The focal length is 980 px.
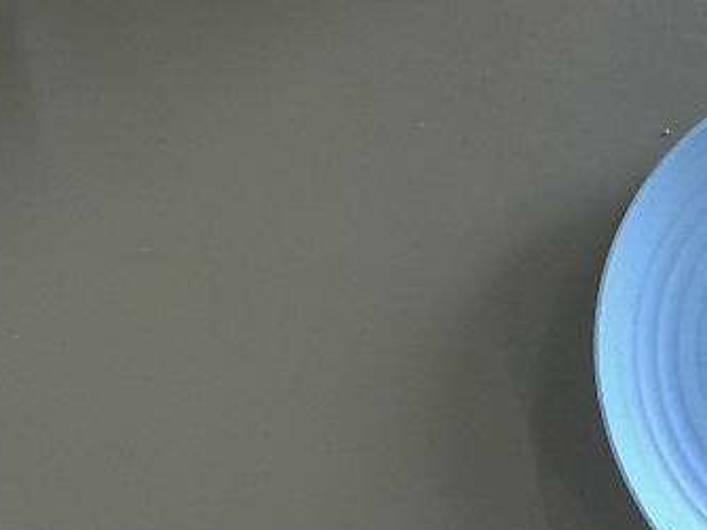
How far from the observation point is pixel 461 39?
1.337 feet

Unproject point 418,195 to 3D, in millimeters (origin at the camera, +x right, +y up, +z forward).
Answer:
(27, 29, 402)

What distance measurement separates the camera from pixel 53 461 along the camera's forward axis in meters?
0.396

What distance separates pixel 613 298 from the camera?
0.376m

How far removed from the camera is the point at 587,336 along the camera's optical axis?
15.51 inches

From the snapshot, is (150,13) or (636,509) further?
(150,13)

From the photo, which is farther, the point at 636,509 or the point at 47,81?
the point at 47,81

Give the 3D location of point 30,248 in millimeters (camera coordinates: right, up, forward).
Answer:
(-134, 7, 406)

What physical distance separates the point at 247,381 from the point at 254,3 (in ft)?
0.520

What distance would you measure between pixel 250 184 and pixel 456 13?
4.43 inches

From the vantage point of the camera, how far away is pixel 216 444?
395 mm

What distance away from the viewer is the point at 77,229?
406 mm

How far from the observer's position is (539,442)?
15.36 inches

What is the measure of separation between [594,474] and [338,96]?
183mm

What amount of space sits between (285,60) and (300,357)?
0.408 ft

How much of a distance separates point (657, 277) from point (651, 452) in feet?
0.219

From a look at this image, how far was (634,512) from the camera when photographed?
0.387 meters

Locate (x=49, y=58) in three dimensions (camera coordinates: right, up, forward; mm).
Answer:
(-130, 88, 414)

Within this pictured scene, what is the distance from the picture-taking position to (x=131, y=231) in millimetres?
405

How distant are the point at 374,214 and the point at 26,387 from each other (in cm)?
15.8
